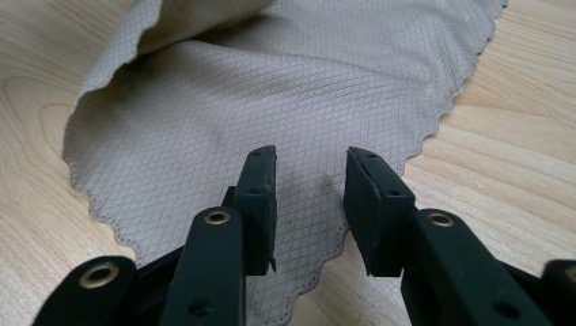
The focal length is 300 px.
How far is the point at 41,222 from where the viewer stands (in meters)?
0.11

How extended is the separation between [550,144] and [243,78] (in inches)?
5.44

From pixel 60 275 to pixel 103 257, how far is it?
0.183 feet

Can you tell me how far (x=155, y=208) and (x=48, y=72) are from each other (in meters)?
0.10

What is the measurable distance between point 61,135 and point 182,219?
0.227ft

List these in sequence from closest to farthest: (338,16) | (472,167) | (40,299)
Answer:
(40,299)
(472,167)
(338,16)

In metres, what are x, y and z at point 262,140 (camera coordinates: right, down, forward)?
(-0.010, -0.009, 0.125)

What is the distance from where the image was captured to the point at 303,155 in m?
0.12

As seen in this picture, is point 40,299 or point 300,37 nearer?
point 40,299

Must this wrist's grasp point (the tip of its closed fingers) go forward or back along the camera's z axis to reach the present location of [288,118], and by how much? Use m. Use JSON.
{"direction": "forward", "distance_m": 0.019}

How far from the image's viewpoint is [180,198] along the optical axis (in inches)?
4.38

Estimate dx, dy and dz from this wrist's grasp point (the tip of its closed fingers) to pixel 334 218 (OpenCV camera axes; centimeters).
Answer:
(0.8, 1.4, -0.4)

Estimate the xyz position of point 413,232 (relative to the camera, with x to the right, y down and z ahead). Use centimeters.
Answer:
(2.8, 1.6, 6.6)

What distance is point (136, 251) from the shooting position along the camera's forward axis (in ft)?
0.33

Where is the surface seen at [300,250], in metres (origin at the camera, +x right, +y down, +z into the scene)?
(0.005, 0.030, 0.102)

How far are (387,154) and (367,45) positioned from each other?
0.07 meters

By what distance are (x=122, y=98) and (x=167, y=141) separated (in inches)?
1.40

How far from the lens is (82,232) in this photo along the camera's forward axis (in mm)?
104

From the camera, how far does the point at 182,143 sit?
0.406 ft

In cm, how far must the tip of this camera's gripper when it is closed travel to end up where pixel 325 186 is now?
0.7

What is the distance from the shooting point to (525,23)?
17.0 cm

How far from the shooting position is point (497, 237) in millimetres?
105

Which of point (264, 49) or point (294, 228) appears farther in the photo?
point (264, 49)

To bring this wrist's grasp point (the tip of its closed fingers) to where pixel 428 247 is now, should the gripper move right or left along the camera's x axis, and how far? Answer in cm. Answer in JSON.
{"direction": "right", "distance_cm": 2.0}

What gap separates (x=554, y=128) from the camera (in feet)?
0.43

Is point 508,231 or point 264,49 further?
point 264,49

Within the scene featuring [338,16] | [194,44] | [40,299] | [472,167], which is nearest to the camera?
[40,299]
